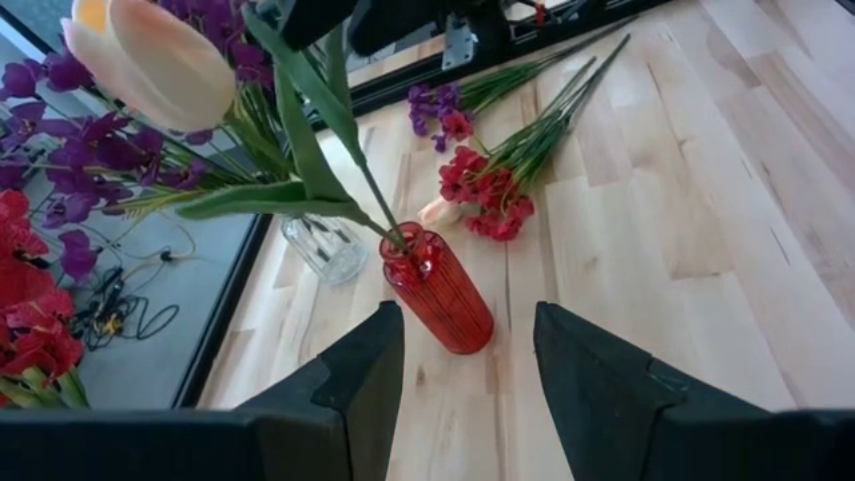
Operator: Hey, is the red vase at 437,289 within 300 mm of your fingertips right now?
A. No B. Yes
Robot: B
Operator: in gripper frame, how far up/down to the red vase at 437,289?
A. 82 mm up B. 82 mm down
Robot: B
